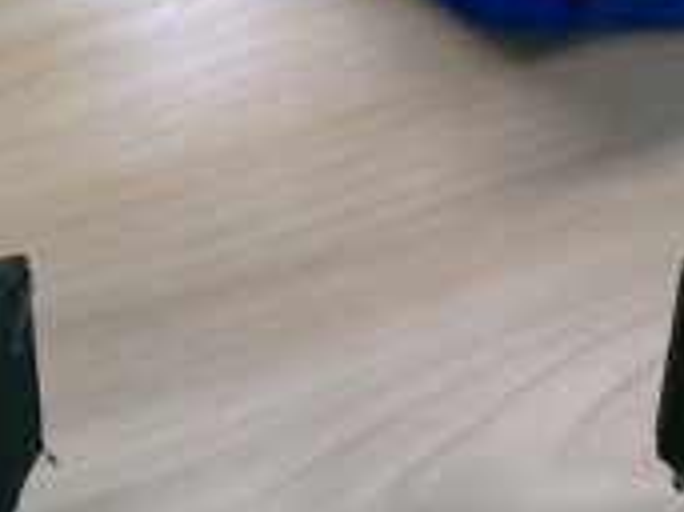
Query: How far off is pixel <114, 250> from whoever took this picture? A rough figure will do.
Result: About 15 centimetres.
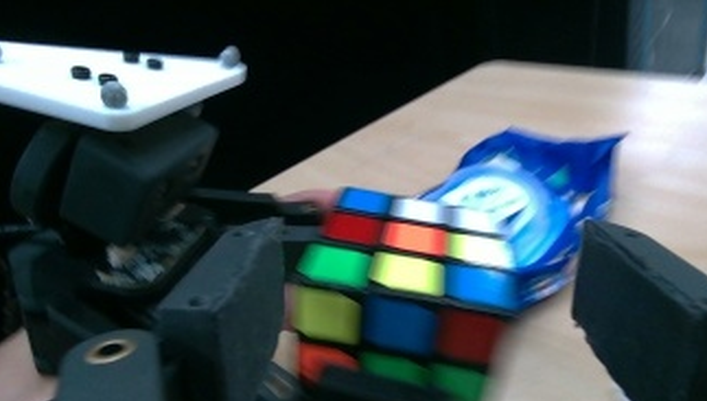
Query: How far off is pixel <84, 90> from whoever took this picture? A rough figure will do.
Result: About 12 centimetres.
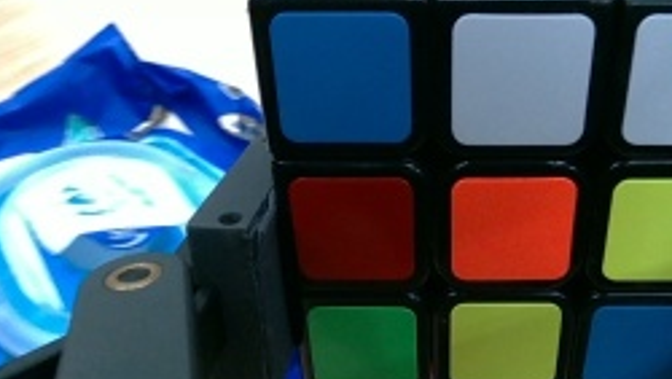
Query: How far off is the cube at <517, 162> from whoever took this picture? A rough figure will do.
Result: About 7 centimetres.
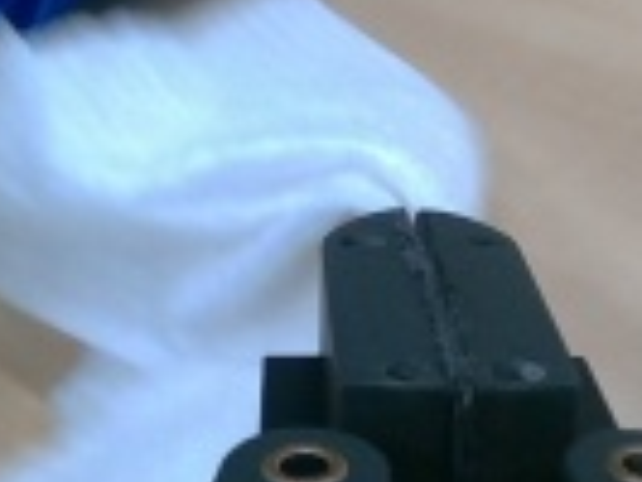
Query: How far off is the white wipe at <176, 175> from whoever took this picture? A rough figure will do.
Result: About 15 centimetres.
